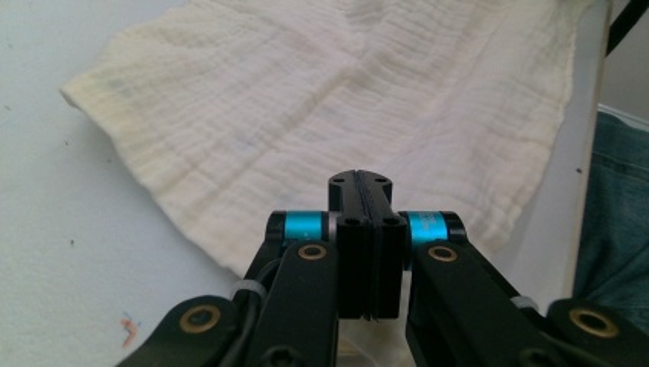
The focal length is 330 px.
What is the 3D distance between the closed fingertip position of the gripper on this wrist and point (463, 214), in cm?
6.5

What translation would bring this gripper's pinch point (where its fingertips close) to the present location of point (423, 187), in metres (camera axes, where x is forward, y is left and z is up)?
(0.050, -0.039, 0.006)

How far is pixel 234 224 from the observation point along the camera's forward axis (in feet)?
0.516

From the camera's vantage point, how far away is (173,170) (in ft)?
0.574

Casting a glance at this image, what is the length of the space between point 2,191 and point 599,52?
37.4 cm

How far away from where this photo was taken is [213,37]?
240 millimetres

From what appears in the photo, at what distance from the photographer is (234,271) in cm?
14.4

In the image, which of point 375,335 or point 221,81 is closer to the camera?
point 375,335

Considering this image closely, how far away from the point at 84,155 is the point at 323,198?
0.441ft

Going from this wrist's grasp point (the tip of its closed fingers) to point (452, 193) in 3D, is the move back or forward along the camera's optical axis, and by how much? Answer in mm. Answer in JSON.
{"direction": "forward", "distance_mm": 46}

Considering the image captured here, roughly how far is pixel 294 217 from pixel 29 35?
11.40 inches

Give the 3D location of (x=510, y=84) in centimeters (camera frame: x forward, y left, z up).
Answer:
(20.6, -11.6, 6.2)

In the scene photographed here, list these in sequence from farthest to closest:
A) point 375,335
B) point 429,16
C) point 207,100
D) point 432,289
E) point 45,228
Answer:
point 429,16
point 207,100
point 45,228
point 375,335
point 432,289

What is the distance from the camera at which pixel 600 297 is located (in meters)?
0.244

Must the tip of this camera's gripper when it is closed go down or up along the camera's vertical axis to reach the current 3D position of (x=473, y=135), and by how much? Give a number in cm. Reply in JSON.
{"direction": "up", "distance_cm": 3.4}

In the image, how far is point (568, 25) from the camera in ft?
0.809

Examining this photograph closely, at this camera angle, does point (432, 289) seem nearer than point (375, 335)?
Yes

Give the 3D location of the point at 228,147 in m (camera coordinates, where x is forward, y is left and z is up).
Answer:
(0.183, 0.053, 0.020)

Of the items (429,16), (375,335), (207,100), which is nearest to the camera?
(375,335)

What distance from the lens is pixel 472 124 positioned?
7.34 inches

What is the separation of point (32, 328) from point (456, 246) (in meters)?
0.163

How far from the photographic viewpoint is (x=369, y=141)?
185 mm

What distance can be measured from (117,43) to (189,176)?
4.52 inches

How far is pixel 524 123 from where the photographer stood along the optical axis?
191 millimetres

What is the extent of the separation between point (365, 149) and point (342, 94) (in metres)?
0.046

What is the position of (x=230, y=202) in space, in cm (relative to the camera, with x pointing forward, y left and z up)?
(16.4, 4.6, -0.9)

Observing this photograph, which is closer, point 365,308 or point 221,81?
point 365,308
